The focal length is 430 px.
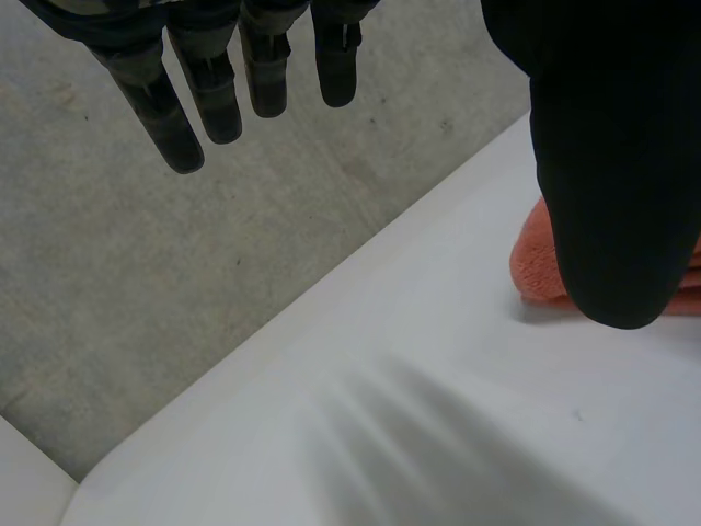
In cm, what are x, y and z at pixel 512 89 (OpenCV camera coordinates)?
(29.4, -32.5, 78.2)

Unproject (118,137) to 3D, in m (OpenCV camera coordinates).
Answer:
(-0.316, -0.175, 0.579)

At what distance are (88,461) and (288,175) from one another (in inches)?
19.52

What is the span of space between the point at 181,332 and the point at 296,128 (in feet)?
1.147

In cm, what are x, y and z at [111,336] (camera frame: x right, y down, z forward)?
(-33.4, 9.8, 59.4)

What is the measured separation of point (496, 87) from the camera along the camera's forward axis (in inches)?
30.37

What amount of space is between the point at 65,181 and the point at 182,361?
0.951 feet

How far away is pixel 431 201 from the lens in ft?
2.201

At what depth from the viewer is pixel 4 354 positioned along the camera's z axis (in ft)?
1.823

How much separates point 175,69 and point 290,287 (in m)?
0.350

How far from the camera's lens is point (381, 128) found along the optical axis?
2.309 feet

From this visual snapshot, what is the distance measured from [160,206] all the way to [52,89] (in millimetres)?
194

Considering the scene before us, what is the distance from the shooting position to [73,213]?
56.9cm

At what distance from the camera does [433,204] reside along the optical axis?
648 millimetres

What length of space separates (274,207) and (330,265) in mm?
126

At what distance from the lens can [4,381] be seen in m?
0.557

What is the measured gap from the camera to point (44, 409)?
57.4 cm

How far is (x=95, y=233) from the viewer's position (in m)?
0.579
